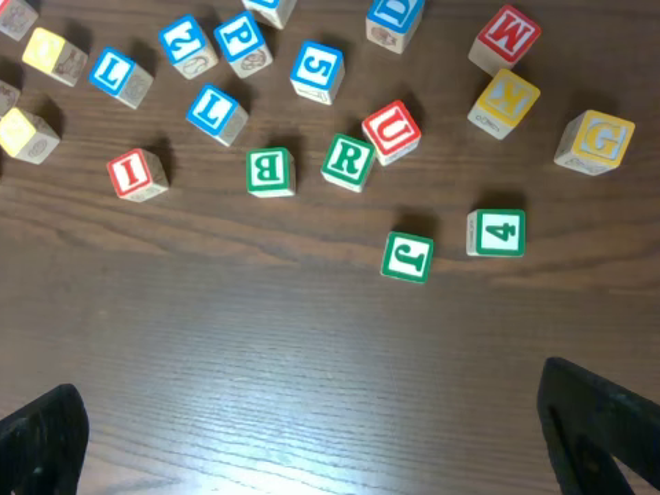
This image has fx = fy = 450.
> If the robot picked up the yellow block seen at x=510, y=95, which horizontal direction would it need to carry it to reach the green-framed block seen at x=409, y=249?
left
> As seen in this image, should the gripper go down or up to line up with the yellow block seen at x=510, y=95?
up
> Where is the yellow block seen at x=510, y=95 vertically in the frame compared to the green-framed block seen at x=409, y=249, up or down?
up
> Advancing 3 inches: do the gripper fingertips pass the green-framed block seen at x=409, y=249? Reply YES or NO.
NO.
